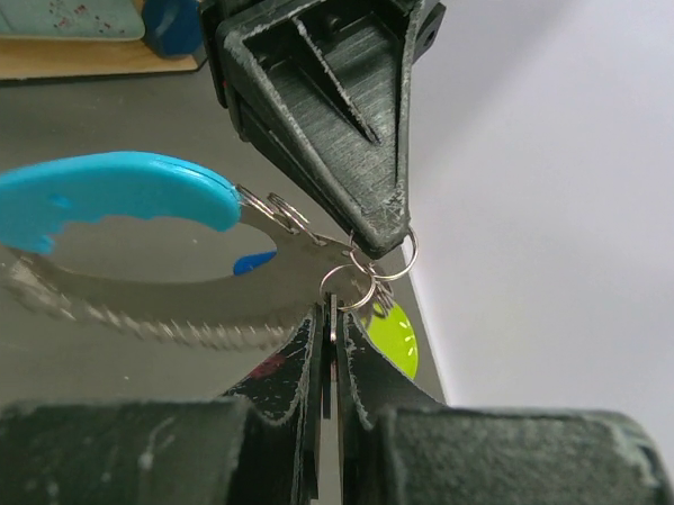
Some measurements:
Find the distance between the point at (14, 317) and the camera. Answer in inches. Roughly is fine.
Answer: Looks like 14 in.
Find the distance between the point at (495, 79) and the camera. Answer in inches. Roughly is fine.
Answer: Looks like 29 in.
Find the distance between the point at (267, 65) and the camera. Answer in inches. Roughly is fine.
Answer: Looks like 6 in.
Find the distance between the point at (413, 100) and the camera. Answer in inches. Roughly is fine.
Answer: Looks like 34 in.
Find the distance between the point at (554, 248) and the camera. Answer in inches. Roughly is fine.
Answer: Looks like 26 in.
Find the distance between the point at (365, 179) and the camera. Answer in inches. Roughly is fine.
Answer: Looks like 6 in.
